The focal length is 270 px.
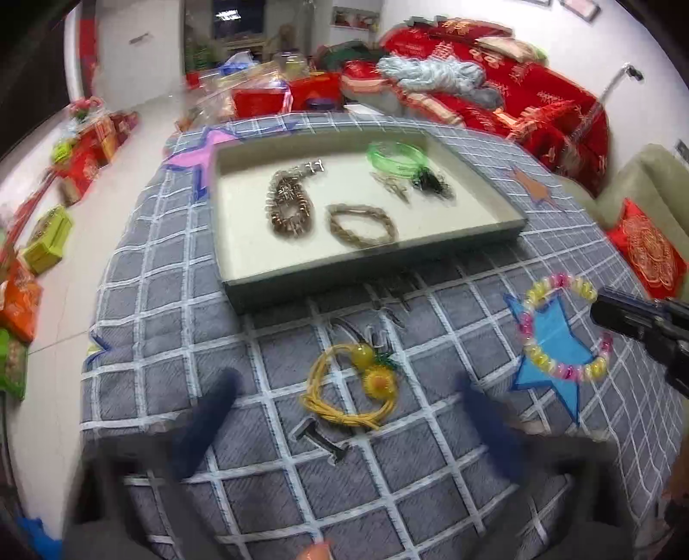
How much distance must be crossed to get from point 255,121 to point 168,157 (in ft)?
0.537

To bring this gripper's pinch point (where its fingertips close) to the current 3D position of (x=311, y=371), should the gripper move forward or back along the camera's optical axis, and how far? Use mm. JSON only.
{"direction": "forward", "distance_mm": 24}

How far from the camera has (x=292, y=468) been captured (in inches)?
4.75

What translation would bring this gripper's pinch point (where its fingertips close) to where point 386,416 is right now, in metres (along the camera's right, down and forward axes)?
(0.023, 0.037, 0.013)

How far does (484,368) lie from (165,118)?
10.939 ft

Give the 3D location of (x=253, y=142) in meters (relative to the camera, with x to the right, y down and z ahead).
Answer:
(-0.109, -0.177, 0.259)

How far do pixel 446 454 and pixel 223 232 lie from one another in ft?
0.761

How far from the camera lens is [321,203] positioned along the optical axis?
9.51 inches

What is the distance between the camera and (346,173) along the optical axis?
27.9 centimetres

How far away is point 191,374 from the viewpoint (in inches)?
5.57

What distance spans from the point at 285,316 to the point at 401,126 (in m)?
0.435

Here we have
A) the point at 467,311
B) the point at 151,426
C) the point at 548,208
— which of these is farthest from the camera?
the point at 548,208

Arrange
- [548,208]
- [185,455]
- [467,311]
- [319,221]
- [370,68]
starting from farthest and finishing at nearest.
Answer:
1. [370,68]
2. [548,208]
3. [319,221]
4. [467,311]
5. [185,455]

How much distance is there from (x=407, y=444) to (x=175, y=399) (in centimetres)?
14.3

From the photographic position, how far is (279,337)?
0.539 ft

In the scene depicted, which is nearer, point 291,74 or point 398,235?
point 398,235

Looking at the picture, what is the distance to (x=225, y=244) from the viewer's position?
195mm

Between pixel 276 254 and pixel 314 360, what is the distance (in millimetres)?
91

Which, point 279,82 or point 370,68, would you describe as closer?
point 279,82

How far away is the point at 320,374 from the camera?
6.07 inches

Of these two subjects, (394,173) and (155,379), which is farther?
(394,173)

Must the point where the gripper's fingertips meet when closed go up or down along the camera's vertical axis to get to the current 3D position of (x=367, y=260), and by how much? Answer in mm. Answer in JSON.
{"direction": "up", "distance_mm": 58}

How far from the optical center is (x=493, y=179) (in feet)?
1.145

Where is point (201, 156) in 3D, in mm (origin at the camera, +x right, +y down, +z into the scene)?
(-202, -192, 292)

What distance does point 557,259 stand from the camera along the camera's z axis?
0.257 meters

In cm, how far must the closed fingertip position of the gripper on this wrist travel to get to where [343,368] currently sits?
3.0

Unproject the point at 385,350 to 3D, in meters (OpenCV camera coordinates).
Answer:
(0.024, 0.036, 0.168)
